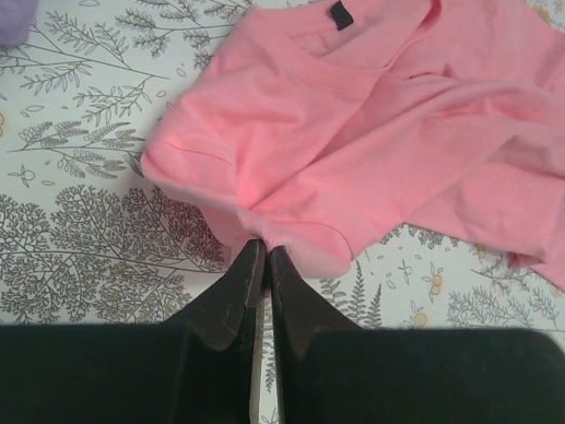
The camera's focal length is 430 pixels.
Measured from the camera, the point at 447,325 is 363 mm away.
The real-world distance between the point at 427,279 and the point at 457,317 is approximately 46 mm.
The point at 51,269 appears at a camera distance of 241 mm.
